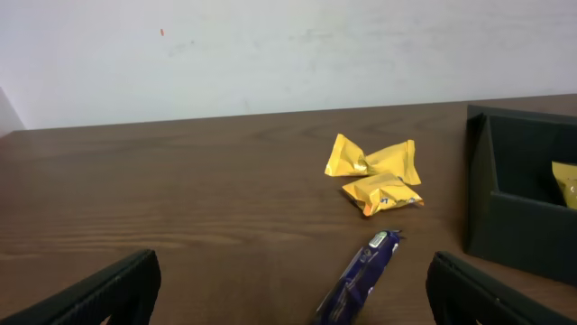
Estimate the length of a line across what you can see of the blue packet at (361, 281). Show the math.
Real size ~ 2.7 cm
Edges: (345, 270), (371, 289)
Apparent size = sqrt((371 - 345)**2 + (289 - 270)**2) = 32 px
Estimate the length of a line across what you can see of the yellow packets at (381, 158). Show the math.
Real size ~ 10.8 cm
Edges: (331, 153), (413, 162)
Apparent size = sqrt((413 - 331)**2 + (162 - 153)**2) = 82 px
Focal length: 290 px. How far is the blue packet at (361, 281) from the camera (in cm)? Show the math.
Depth = focal length * real size / apparent size = 290 * 2.7 / 32 = 24.5 cm
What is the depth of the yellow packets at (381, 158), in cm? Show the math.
Depth = focal length * real size / apparent size = 290 * 10.8 / 82 = 38.2 cm
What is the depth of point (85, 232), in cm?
33.8
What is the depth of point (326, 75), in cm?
57.7
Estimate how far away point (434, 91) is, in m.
0.602
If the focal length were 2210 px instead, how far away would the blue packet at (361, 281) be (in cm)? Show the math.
Depth = focal length * real size / apparent size = 2210 * 2.7 / 32 = 186.5 cm
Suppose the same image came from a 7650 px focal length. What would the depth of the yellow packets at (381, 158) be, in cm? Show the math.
Depth = focal length * real size / apparent size = 7650 * 10.8 / 82 = 1007.6 cm
